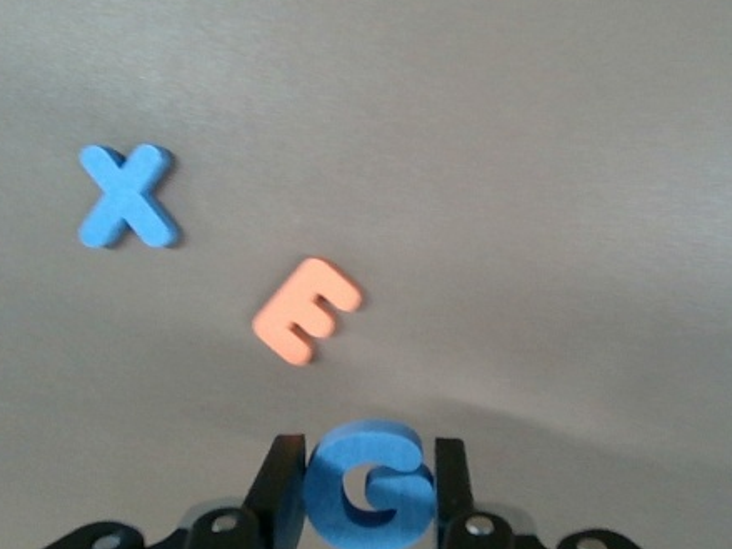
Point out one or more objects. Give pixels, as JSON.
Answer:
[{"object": "blue letter", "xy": [366, 489]}]

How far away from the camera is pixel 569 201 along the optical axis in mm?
198

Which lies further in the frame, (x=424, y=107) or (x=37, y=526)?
(x=37, y=526)

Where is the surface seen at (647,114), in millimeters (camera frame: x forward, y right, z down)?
(193, 87, -50)

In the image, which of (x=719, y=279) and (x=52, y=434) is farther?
(x=52, y=434)

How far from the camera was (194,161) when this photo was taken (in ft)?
0.683

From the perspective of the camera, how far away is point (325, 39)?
199 mm

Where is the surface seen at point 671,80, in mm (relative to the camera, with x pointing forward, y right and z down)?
(191, 94, -60)

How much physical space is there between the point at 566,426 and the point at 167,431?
0.431 feet

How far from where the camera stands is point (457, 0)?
0.635 feet

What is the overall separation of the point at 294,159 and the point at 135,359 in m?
0.084

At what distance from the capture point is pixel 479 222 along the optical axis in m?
0.202

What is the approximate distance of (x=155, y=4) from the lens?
7.98 inches

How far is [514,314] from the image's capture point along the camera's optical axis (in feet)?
0.672

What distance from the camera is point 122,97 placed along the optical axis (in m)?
0.208

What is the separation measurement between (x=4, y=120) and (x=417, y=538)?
0.590 ft

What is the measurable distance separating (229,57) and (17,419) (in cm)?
14.0
